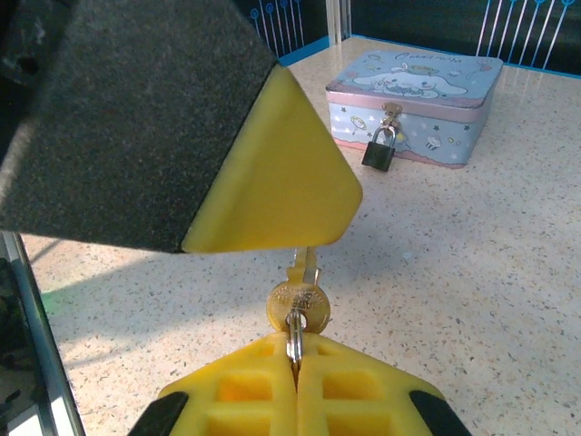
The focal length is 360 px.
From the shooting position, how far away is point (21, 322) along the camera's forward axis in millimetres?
322

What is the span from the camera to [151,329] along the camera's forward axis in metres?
0.304

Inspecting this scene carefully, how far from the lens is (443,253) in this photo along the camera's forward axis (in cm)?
31.6

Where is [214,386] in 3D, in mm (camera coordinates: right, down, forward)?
(-15, 31, 67)

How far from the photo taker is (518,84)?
0.512 meters

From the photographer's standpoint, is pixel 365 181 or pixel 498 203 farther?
pixel 365 181

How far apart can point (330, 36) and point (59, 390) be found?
81.5 centimetres

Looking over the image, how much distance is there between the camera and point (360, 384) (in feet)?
0.238

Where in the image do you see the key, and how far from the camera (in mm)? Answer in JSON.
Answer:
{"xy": [300, 298], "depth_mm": 99}

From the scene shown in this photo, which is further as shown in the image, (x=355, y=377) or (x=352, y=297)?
(x=352, y=297)

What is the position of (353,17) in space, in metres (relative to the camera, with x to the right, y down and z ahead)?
(0.137, -0.454, 0.785)

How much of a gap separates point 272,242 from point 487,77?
412 mm

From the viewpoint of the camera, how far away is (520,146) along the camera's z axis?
1.335ft

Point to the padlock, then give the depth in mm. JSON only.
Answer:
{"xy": [379, 150], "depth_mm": 405}

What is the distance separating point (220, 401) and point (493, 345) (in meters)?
0.251

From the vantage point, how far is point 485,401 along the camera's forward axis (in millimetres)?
227

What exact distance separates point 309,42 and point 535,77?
0.462 meters

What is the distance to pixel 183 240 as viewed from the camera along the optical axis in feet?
0.196

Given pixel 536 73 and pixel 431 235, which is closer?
pixel 431 235

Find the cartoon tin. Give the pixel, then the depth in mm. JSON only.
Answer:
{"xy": [414, 100], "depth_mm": 371}
